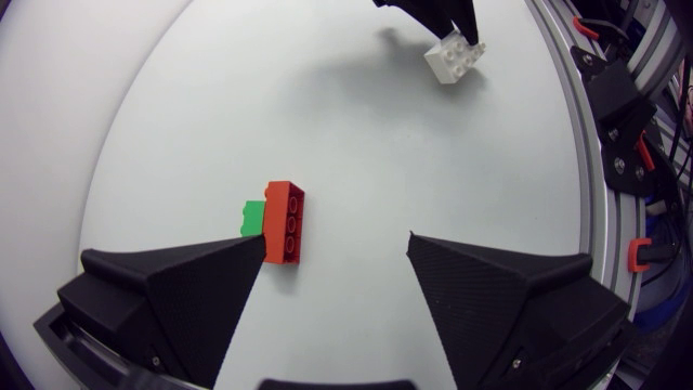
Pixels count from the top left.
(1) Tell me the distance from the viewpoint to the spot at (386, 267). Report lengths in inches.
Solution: 6.9 in
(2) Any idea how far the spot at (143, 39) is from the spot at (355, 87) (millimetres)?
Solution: 693 mm
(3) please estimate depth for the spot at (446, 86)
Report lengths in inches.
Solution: 8.3 in
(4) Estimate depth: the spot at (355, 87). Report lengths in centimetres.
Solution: 23.7 cm
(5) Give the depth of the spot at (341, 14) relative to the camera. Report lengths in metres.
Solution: 0.286 m
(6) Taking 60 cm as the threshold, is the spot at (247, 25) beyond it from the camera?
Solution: no
